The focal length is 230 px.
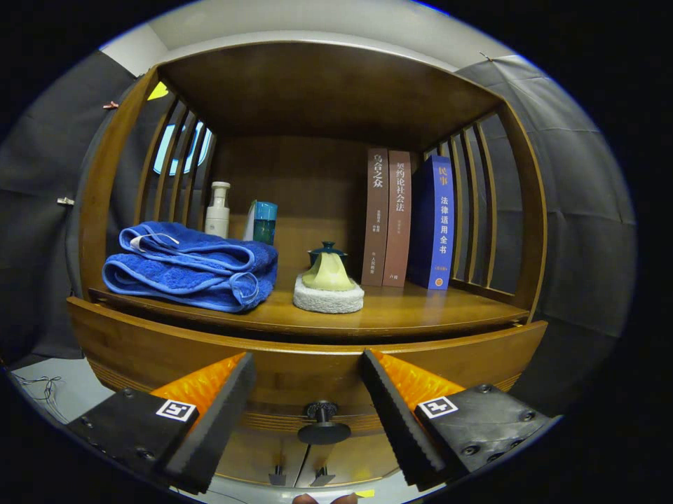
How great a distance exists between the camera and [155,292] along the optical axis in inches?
6.23

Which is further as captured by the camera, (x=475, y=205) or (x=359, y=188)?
(x=359, y=188)

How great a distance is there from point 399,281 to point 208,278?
29.9cm

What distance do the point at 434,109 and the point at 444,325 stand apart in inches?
16.17

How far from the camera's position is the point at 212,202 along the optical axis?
1.186 ft

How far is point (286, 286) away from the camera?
11.95 inches

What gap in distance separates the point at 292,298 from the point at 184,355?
0.143 metres

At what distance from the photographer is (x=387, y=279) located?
37.9 centimetres

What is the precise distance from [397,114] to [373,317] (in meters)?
0.423

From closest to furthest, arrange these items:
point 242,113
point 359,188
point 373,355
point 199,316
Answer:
point 373,355
point 199,316
point 242,113
point 359,188

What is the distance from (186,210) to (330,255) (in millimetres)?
317

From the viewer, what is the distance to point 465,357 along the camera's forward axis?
0.490 ft

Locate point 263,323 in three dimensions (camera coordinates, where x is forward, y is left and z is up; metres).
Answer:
(0.166, 0.056, -0.064)

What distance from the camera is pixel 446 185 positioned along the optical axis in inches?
14.28

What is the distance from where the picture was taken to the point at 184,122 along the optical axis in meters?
0.283

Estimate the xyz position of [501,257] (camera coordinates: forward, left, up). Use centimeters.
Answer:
(72.7, -64.9, -1.4)

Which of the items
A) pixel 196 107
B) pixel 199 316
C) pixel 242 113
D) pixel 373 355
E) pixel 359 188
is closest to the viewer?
pixel 373 355

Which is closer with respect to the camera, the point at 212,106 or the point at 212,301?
the point at 212,301

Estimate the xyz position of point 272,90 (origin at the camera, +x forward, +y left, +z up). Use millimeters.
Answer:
(290, 97, 324)

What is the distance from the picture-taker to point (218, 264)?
192 millimetres

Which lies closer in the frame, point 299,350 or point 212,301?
point 299,350

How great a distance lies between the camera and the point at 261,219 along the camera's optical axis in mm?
372
